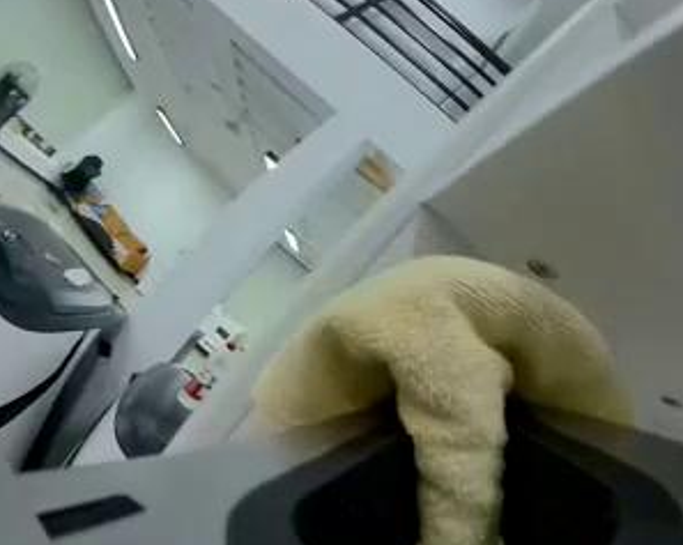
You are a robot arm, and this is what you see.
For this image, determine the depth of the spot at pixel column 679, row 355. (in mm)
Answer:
95 mm
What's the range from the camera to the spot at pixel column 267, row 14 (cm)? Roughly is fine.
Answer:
178 cm
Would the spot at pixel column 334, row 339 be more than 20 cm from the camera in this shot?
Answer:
no
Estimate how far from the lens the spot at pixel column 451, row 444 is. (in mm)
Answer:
76 mm
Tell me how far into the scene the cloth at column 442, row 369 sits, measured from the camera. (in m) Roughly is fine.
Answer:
0.07 m
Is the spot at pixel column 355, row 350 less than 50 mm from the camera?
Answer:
no
